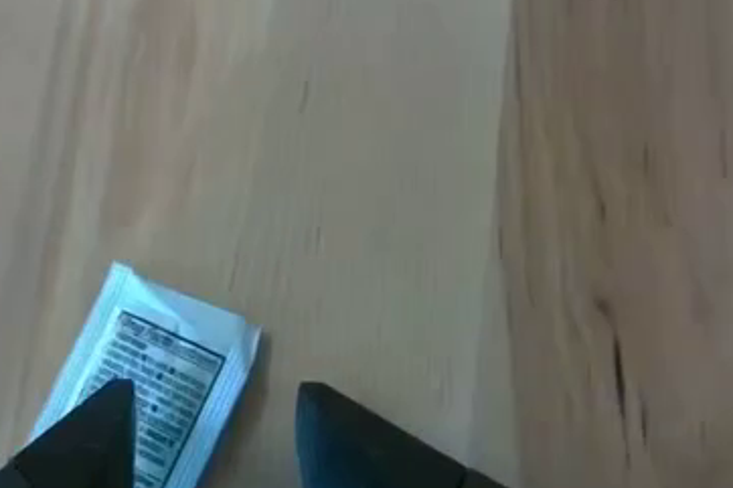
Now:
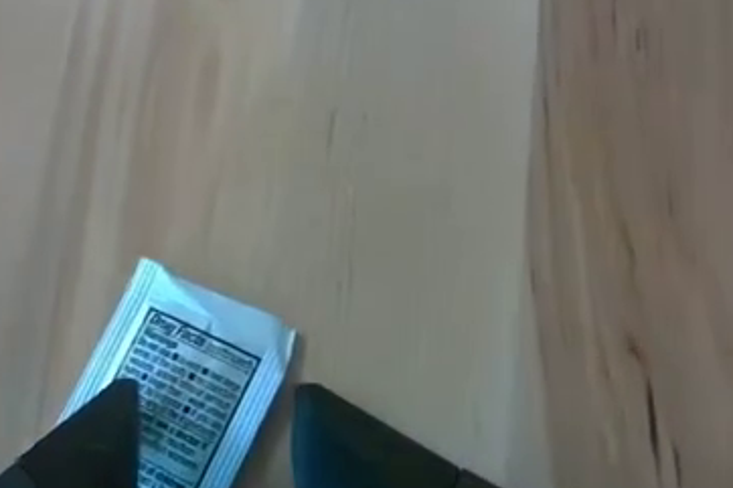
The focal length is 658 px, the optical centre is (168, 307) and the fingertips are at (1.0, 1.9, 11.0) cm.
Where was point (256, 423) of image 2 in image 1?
[221, 421]
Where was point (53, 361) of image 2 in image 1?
[35, 348]
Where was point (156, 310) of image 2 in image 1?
[127, 313]
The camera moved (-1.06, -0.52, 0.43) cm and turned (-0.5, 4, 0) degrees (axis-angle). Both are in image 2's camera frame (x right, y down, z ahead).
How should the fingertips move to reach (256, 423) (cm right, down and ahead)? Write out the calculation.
In image 1: (221, 421)
Lens distortion: small
With the camera's turn undone = (221, 421) rotated by (0.5, -4, 0) degrees = (175, 415)
Parallax in x = 175 - 256 = -81 px
Pixels from centre = 175 - 168 = 7 px
Depth = (focal length · move right - pixels from centre · move ahead) / parallax = (658 · (-1.06) - 7 · 0.43) / (-81) = (-697.48 - 3.01) / (-81) = -700.49 / (-81) = 8.6 cm
Right of the camera = (x - centre x) · depth / focal length = (256 - 168) · 8.6 / 658 = 1.2 cm
Down from the camera = (y - centre y) · depth / focal length = (423 - 307) · 8.6 / 658 = 1.5 cm
Offset = (right, down, depth) - fingertips = (1.2, 1.5, 8.6) - (1.0, 1.9, 11.0) = (0.2, -0.4, -2.4) cm
Is that point where the fingertips would close? maybe
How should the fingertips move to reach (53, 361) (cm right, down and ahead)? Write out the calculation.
In image 1: (35, 348)
Lens distortion: small
With the camera's turn undone = (35, 348) rotated by (0.5, -4, 0) degrees = (-13, 343)
Parallax in x = -13 - 53 = -66 px
Pixels from centre = -13 - 168 = -181 px
Depth = (focal length · move right - pixels from centre · move ahead) / parallax = (658 · (-1.06) - (-181) · 0.43) / (-66) = (-697.48 - (-77.83)) / (-66) = -619.65 / (-66) = 9.4 cm
Right of the camera = (x - centre x) · depth / focal length = (53 - 168) · 9.4 / 658 = -1.6 cm
Down from the camera = (y - centre y) · depth / focal length = (361 - 307) · 9.4 / 658 = 0.8 cm
Offset = (right, down, depth) - fingertips = (-1.6, 0.8, 9.4) - (1.0, 1.9, 11.0) = (-2.6, -1.1, -1.6) cm
Is that point where the fingertips would close? maybe
